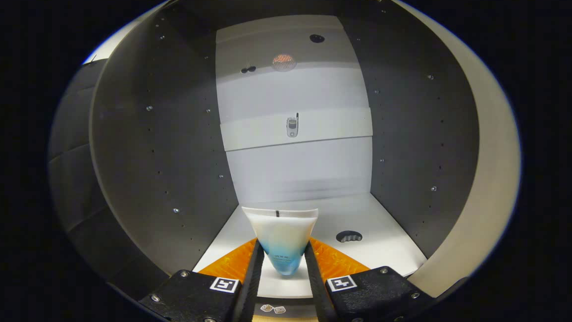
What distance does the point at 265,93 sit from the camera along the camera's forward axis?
36.4cm

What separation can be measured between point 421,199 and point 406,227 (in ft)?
0.259

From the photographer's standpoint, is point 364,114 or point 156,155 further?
point 364,114

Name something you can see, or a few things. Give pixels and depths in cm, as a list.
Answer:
- white floor (390, 233): 22.9 cm
- cabinet (163, 148): 19.6 cm
- small latch fitting (292, 126): 37.9 cm

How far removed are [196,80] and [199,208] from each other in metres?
0.308

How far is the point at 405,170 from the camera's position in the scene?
239mm

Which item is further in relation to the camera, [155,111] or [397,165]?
[397,165]

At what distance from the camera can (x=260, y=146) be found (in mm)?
399

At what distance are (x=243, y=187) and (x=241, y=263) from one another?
0.350 metres

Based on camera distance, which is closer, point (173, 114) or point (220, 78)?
point (173, 114)

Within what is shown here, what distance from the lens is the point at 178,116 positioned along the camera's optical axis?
229 millimetres

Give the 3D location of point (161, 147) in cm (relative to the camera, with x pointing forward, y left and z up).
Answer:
(19.3, 18.8, 2.6)

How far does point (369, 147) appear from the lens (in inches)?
14.80

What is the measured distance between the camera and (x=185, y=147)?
0.249m

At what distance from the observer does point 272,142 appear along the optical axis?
393 mm

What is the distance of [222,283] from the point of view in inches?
2.23

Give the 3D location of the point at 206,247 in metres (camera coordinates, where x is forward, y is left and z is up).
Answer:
(0.242, 0.154, -0.188)

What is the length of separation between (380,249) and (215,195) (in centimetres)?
35.0
